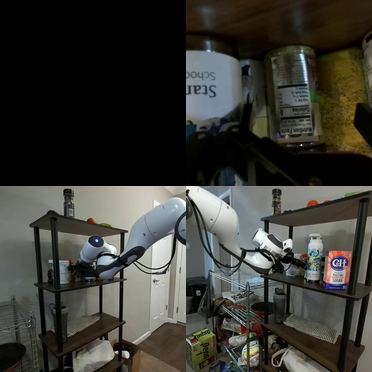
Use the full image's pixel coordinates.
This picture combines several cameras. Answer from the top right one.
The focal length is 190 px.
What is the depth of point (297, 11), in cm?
12.6
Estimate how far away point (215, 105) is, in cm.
13.2
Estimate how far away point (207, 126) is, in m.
0.128
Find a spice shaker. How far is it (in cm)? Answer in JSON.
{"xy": [294, 95], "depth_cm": 17.8}
